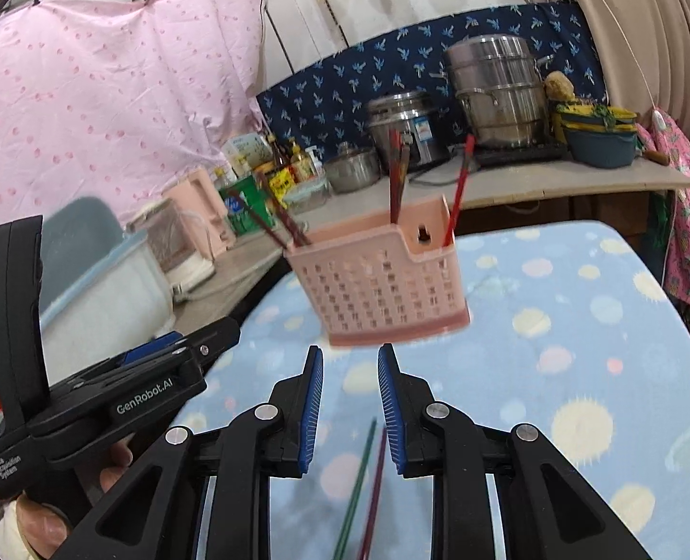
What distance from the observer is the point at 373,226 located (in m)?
0.347

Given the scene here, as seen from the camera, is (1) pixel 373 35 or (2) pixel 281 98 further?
(2) pixel 281 98

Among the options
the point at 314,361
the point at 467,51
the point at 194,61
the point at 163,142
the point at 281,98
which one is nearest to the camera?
the point at 314,361

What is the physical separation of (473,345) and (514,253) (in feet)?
0.652

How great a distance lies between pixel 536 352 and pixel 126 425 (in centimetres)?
33.1

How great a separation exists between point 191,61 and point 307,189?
29.16 inches

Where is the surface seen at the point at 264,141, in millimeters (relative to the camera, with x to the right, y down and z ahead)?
(-378, -649, 1246)

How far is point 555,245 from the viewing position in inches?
14.93

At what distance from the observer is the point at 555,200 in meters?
0.569

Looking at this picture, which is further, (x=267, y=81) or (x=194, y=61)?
(x=267, y=81)

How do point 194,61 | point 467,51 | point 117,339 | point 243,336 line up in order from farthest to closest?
1. point 194,61
2. point 467,51
3. point 243,336
4. point 117,339

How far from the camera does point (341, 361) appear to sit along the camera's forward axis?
0.361 meters

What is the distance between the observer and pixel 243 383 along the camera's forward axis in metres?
0.388

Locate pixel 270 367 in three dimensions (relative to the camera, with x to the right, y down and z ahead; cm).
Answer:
(-10.6, 12.3, 40.0)

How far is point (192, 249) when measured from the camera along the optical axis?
2.265 ft

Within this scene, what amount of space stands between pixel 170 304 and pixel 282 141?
1014mm

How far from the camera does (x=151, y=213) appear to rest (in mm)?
568

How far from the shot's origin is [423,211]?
0.325 m

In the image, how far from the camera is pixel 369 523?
0.178 metres

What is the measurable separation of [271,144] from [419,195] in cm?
70.7

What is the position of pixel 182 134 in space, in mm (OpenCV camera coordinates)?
(-554, -495, 812)

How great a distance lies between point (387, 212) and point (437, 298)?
113 mm

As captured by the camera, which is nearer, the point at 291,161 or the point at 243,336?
the point at 243,336
